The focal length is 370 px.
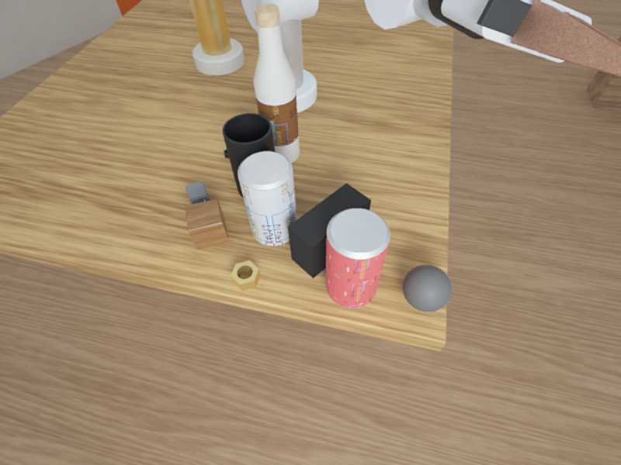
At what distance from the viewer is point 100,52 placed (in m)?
0.862

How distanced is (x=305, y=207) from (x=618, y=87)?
1.931 meters

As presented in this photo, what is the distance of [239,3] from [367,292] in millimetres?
949

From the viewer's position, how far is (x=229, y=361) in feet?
3.584

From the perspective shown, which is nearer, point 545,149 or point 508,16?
point 508,16

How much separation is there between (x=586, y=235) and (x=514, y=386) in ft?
2.220

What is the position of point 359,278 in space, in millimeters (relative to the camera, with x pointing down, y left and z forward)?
(50, -53, 394)

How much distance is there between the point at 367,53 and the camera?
832mm

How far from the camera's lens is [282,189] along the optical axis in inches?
16.98

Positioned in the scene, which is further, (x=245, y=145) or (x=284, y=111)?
(x=284, y=111)

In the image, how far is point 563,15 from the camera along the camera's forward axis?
10.00 inches

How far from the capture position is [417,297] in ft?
1.378

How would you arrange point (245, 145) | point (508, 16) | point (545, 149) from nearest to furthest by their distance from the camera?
point (508, 16), point (245, 145), point (545, 149)

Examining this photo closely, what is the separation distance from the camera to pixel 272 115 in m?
0.538

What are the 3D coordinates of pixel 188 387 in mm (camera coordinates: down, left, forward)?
(445, 352, 1051)

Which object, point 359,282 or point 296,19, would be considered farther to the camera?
point 296,19

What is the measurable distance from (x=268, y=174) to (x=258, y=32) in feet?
0.626

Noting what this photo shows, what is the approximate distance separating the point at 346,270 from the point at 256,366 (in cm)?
80.7

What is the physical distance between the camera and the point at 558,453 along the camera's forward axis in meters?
0.934

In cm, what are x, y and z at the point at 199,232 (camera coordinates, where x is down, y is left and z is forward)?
(-0.1, 14.8, 48.8)

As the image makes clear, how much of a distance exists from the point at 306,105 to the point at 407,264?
1.237 ft

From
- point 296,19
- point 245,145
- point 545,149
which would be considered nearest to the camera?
point 245,145

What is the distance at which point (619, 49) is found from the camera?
0.230 metres
